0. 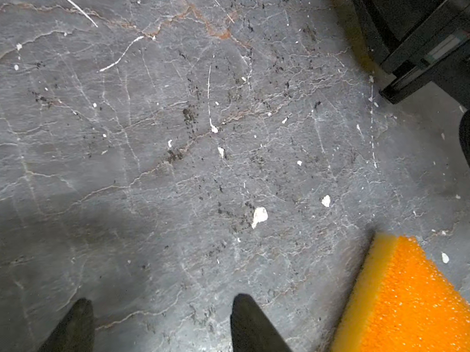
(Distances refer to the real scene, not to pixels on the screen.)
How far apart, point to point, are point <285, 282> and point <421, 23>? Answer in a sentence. The real-world distance between point <285, 282> and point <421, 23> is approximately 15.6 cm.
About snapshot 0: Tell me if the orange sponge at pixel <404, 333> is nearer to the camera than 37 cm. yes
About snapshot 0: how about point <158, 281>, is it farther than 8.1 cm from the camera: yes
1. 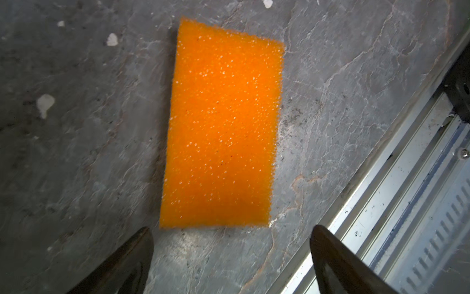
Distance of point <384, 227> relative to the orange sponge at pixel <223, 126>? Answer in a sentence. The orange sponge at pixel <223, 126> and point <384, 227> are 18.0 cm apart.
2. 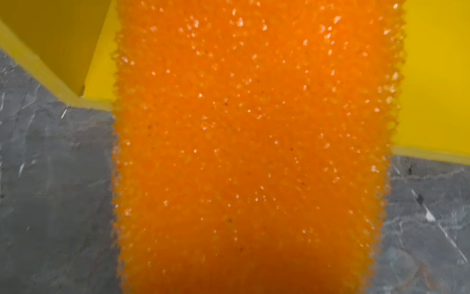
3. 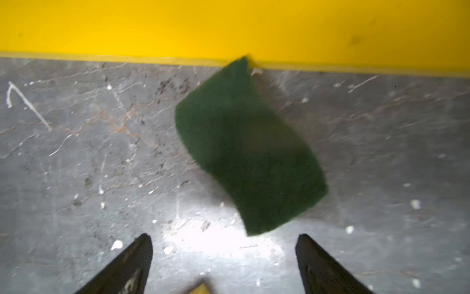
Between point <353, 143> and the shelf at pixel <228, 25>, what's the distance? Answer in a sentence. The distance from point <353, 143> to the shelf at pixel <228, 25> is 13.2 cm.
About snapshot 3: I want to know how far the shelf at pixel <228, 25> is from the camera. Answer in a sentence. The shelf at pixel <228, 25> has a depth from the camera of 13.2 cm.
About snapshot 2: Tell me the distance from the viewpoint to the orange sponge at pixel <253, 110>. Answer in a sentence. The distance between the lens and the orange sponge at pixel <253, 110> is 7.1 cm.
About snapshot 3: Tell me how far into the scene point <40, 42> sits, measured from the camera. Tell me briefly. The distance from the camera to point <40, 42> is 15.5 cm.
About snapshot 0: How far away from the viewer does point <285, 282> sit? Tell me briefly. The z-distance from the camera to point <285, 282> is 17.1 cm.
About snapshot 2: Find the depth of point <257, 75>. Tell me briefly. The camera depth at point <257, 75> is 7.0 cm.
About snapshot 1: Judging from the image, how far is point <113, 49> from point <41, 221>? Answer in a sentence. The real-world distance between point <113, 49> and point <41, 221> is approximately 10.4 cm.
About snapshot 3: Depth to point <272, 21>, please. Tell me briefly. The distance from the camera to point <272, 21> is 12.7 cm.
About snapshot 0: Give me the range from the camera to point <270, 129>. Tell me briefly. The camera depth at point <270, 129> is 18.6 cm.
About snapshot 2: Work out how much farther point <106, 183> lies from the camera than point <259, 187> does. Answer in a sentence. Along the optical axis, point <106, 183> is offset behind point <259, 187> by 6.4 cm.
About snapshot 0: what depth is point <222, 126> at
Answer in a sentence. From where the picture was taken, point <222, 126> is about 16.7 cm away.
